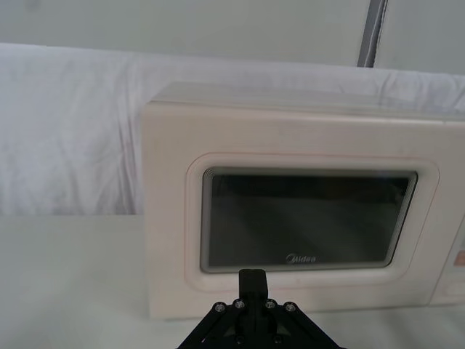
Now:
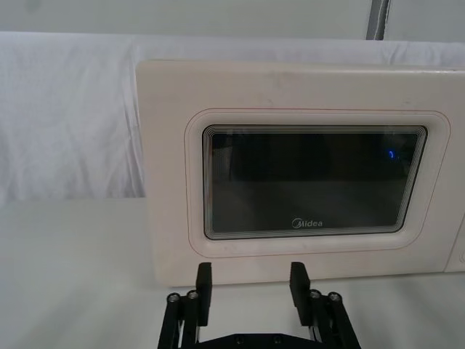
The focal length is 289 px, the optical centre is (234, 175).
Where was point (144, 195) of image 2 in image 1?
[135, 213]
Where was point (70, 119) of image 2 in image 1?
[62, 133]
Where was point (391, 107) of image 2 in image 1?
[385, 154]
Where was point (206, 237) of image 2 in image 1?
[202, 271]
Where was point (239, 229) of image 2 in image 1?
[234, 264]
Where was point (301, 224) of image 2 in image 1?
[295, 259]
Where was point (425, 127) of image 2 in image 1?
[416, 173]
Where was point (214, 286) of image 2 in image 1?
hidden
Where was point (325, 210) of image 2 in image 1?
[319, 247]
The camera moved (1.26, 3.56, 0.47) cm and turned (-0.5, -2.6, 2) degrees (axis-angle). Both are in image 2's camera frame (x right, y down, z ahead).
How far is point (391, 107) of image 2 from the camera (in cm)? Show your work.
Match in image 1: (385, 154)
Lens distortion: small
With the camera's turn undone = (385, 154) rotated by (0.5, 2.6, -2) degrees = (401, 145)
Parallax in y = 145 - 107 = 38 px
Pixels from centre = 145 - 175 = -30 px
Depth = (focal length · move down - pixels from centre · move ahead) / parallax = (289 · 3.56 - (-30) · 0.47) / 38 = (1028.84 - (-14.1)) / 38 = 1042.94 / 38 = 27.4 cm
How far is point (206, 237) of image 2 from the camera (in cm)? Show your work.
Match in image 1: (202, 271)
Lens distortion: small
With the camera's turn undone = (202, 271) rotated by (0.5, 2.6, -2) degrees = (219, 269)
Parallax in y = 269 - 237 = 32 px
Pixels from centre = 269 - 175 = 94 px
Depth = (focal length · move down - pixels from centre · move ahead) / parallax = (289 · 3.56 - 94 · 0.47) / 32 = (1028.84 - 44.18) / 32 = 984.66 / 32 = 30.8 cm
